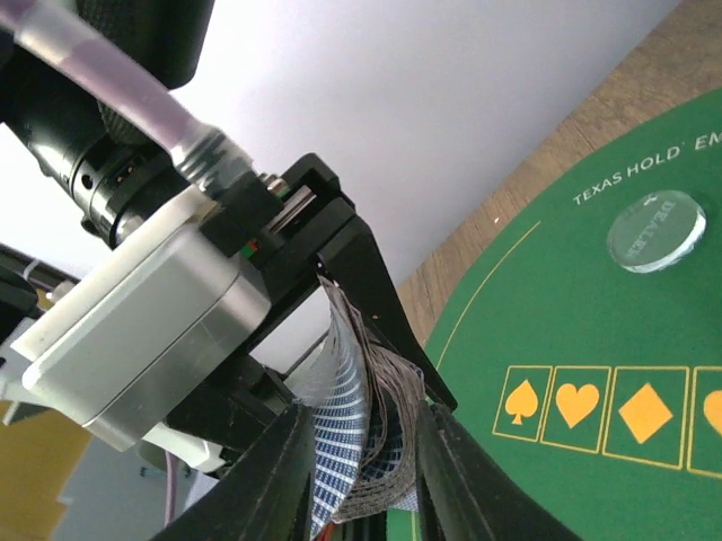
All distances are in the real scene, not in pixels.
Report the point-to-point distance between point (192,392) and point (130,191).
2.9 inches.
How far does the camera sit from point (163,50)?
5.5 inches.
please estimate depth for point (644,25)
18.7 inches.
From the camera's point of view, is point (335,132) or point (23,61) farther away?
Point (335,132).
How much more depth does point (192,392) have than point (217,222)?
2.1 inches.
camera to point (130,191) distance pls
6.0 inches.
